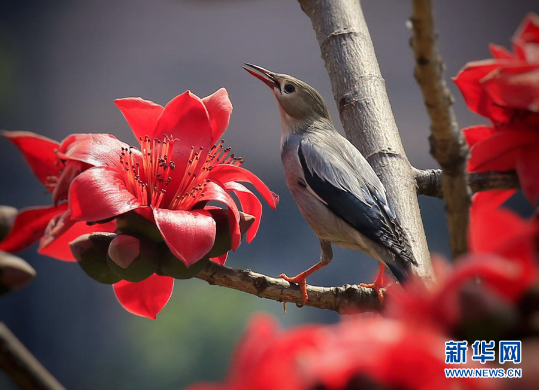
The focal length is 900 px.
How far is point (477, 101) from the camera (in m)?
0.31
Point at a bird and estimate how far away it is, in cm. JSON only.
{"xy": [334, 183], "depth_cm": 59.2}
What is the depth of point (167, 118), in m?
0.35
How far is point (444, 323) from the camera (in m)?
0.25
